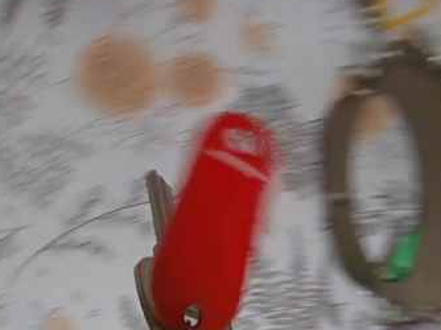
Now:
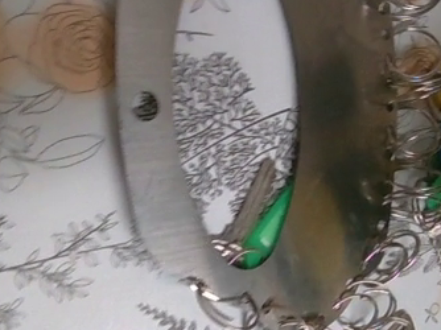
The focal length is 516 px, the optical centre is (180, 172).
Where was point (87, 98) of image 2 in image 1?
[197, 108]
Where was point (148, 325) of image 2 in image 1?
hidden
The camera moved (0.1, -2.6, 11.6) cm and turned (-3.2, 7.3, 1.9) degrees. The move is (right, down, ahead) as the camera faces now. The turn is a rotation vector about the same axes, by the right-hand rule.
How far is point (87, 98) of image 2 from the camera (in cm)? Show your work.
Same point in image 1: (197, 108)
Lens distortion: small
With the camera's turn undone = (197, 108) rotated by (3.2, -7.3, -1.9) degrees = (128, 79)
Shift in x = 128 - 87 = 41 px
Pixels from centre = 128 - 180 = -52 px
Depth = (focal length × move right - pixels from centre × move ahead) / shift = (516 × 0.1 - (-52) × 11.6) / 41 = (51.6 - (-603.2)) / 41 = 654.8 / 41 = 16.0 cm
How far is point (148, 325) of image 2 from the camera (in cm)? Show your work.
Same point in image 1: hidden, so can't triangulate
Depth ≈ 17.0 cm
